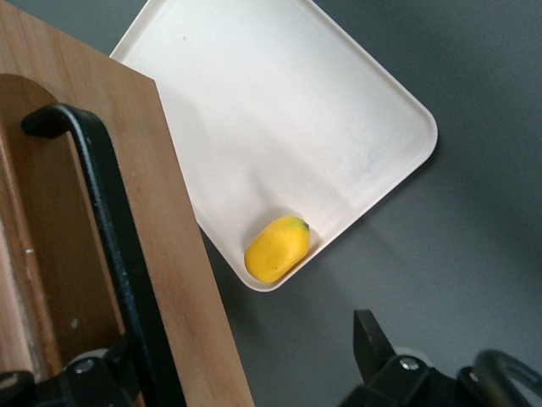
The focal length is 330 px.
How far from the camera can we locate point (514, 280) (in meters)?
0.295

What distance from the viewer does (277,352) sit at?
0.383 metres

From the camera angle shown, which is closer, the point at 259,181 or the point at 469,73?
the point at 469,73

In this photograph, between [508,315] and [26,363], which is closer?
[26,363]

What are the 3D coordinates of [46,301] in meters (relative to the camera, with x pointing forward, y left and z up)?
(0.119, 0.084, -0.036)

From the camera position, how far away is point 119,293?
11.4 cm

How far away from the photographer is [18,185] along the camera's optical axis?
12.3cm

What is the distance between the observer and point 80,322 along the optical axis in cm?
12.7

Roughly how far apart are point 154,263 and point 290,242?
172 mm

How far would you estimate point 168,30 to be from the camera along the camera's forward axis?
0.418m

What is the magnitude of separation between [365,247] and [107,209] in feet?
0.907

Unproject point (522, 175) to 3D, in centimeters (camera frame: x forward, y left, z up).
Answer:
(29.0, -22.2, 2.5)

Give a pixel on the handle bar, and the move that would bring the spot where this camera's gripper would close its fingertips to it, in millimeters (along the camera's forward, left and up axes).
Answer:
(110, 229), offset (-39, 49, 44)

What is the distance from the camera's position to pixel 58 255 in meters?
0.128

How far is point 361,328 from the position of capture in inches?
4.75

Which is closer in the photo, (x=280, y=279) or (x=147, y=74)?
(x=280, y=279)

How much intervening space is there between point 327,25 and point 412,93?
11.6 centimetres

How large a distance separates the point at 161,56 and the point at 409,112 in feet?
1.036
